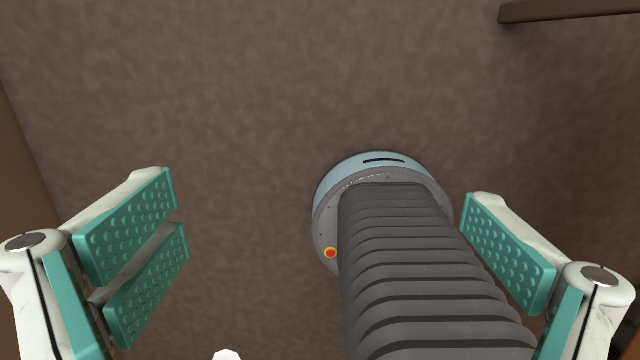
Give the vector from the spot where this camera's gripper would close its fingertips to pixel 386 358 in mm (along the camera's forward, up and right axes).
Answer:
(326, -254, 99)

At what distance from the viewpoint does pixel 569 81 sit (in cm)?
109.1

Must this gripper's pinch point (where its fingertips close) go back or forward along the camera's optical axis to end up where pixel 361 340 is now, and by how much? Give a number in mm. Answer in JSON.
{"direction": "forward", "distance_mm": 392}

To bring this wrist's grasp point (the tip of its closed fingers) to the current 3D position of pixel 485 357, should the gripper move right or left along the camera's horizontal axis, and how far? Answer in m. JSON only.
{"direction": "right", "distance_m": 0.242}

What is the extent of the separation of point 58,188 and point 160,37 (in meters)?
0.788

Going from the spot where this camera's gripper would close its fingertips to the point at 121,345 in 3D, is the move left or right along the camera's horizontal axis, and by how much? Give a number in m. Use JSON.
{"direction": "left", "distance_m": 0.063}

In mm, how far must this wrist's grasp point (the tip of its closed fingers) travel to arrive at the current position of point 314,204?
991

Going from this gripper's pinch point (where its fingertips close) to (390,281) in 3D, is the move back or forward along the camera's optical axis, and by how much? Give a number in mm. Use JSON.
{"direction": "forward", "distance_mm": 452}

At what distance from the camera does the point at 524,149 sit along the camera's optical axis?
1.197 m

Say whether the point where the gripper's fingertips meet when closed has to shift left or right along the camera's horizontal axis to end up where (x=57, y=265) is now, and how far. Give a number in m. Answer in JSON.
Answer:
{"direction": "left", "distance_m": 0.060}

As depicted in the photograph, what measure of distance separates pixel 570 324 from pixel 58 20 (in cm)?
143.1

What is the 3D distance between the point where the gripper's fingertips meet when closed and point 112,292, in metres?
0.078

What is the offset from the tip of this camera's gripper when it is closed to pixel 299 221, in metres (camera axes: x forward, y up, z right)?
(1.202, -0.167, -0.090)

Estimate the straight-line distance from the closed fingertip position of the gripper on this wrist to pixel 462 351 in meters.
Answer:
0.453

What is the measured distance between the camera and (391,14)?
100.3 centimetres

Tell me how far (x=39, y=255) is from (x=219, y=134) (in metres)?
1.160

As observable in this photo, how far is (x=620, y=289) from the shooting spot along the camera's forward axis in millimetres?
76

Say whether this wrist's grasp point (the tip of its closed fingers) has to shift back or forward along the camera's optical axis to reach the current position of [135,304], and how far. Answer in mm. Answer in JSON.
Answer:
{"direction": "back", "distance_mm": 31}

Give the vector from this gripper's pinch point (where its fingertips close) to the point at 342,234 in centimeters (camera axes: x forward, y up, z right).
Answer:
(73.3, -14.0, 6.3)

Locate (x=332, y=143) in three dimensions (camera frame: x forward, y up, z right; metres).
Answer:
(1.187, 0.142, 0.049)
